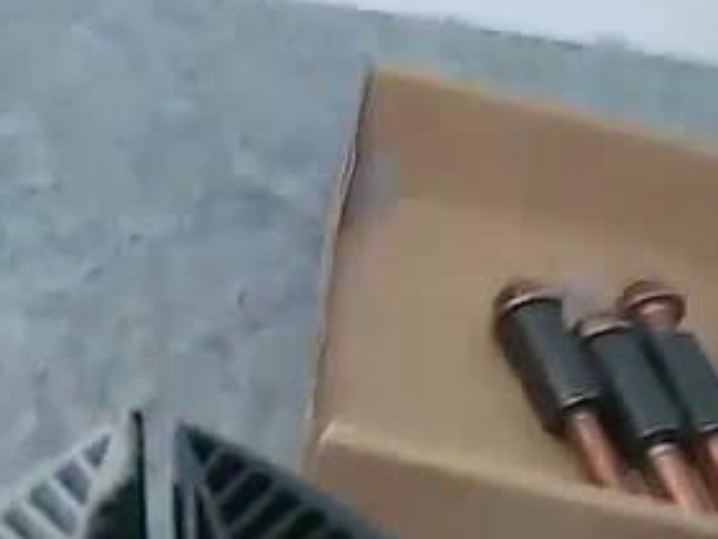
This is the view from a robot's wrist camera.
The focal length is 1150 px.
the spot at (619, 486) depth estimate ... 29.7 centimetres
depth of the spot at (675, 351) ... 33.1 centimetres
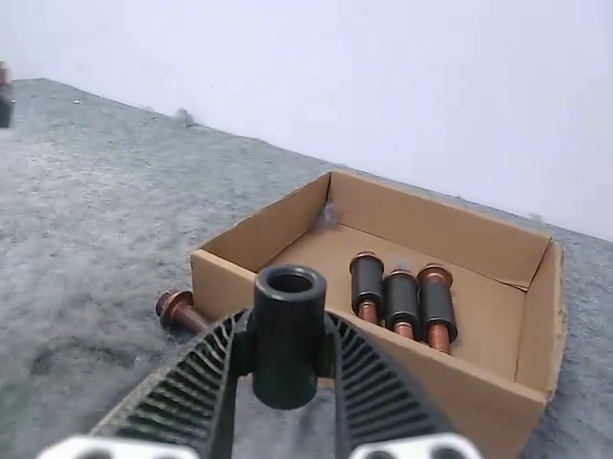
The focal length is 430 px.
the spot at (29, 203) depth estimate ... 30.5 centimetres
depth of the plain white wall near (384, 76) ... 43.0 centimetres
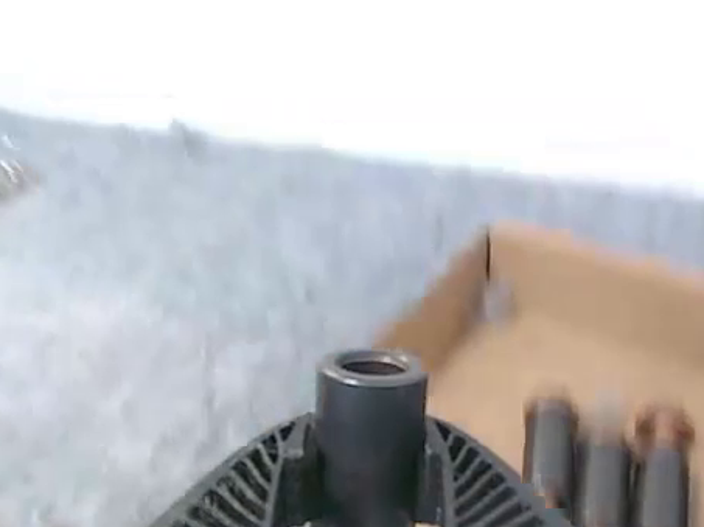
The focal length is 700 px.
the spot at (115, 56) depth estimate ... 55.0 centimetres
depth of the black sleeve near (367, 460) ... 11.1 centimetres
